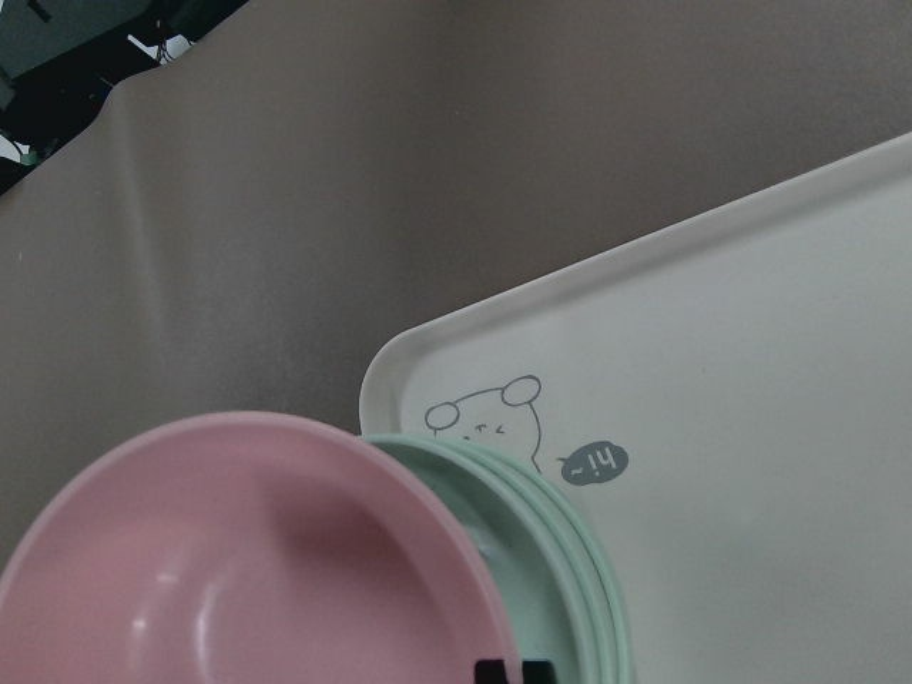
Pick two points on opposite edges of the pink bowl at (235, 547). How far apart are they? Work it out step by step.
Real size ≈ 12.1 cm
Opposite edges: (19, 548), (473, 548)
Size in the image = 473 − 19 = 454 px
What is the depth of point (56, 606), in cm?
17.7
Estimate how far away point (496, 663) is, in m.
0.152
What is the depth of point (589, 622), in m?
0.189
